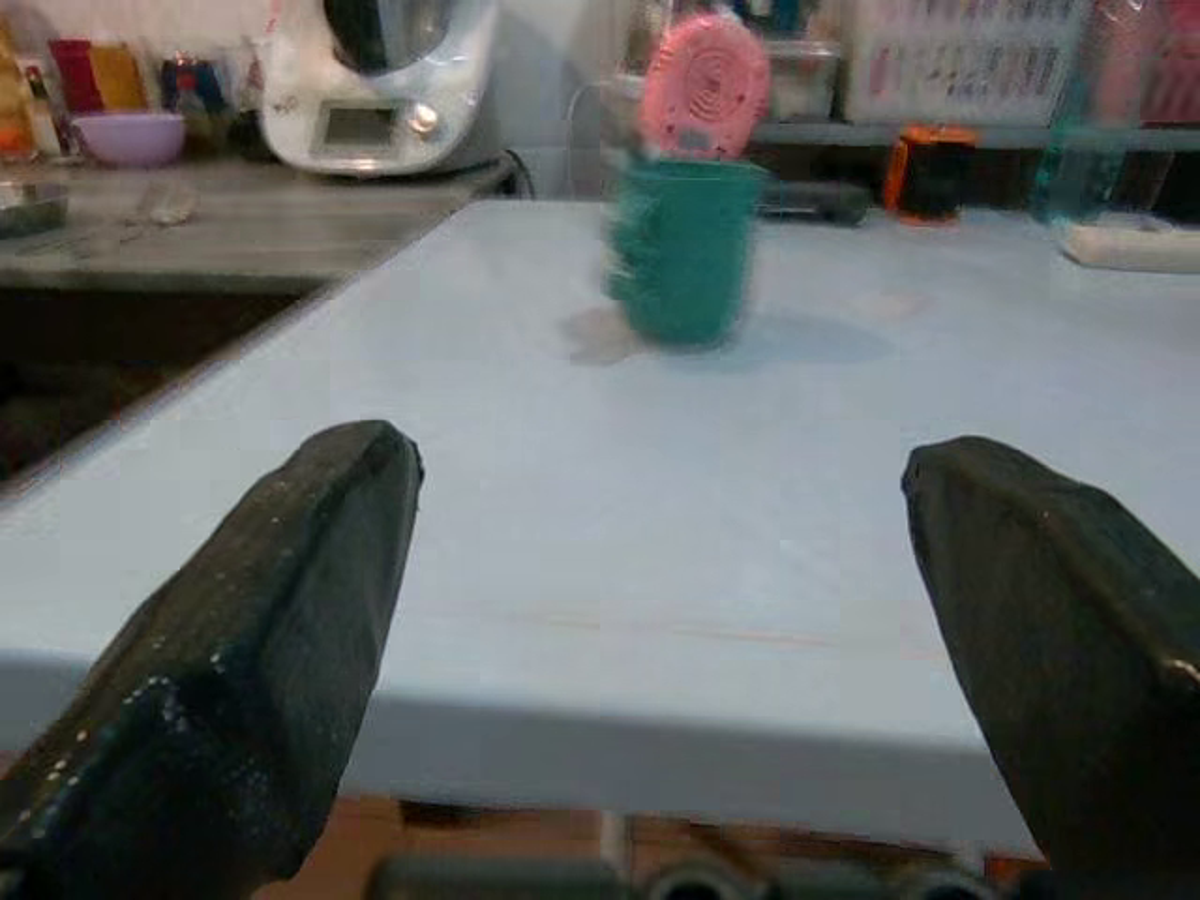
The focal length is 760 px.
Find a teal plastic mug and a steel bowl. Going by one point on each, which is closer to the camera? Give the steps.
Teal plastic mug: at (694, 267), depth ≈ 39.2 cm
Steel bowl: at (30, 205), depth ≈ 68.6 cm
Comparison: 39.2 < 68.6
Closer: teal plastic mug
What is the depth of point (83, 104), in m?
1.127
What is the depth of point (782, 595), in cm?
23.3
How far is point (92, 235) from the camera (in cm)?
68.7
